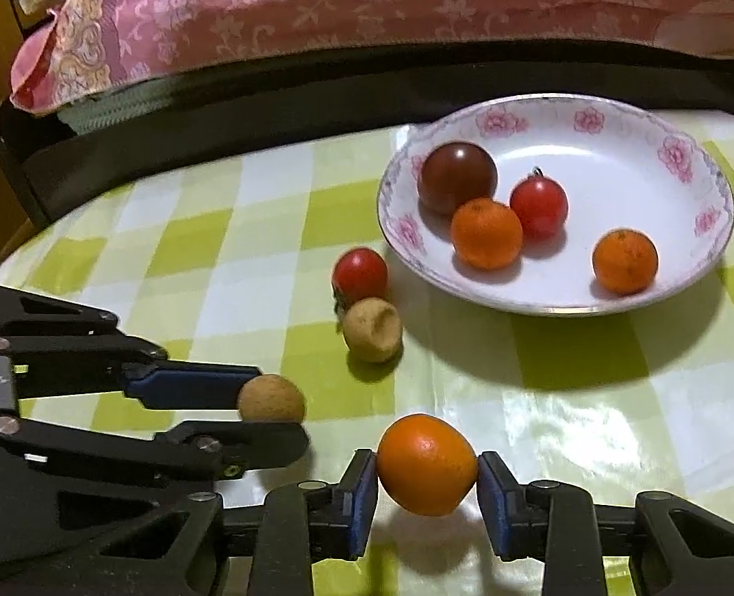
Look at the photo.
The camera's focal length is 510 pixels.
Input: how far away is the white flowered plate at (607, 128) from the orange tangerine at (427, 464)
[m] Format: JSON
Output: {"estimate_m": 0.251}
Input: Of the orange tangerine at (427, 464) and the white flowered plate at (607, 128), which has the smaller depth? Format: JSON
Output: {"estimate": "orange tangerine"}
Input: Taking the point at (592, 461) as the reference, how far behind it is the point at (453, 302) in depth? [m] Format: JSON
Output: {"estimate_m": 0.072}
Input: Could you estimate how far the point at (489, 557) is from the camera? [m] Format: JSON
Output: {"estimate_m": 0.161}
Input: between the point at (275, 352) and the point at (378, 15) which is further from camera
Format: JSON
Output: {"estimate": "point at (378, 15)"}
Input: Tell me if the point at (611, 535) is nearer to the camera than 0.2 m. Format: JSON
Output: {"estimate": true}
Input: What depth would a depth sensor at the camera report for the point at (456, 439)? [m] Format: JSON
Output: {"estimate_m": 0.139}
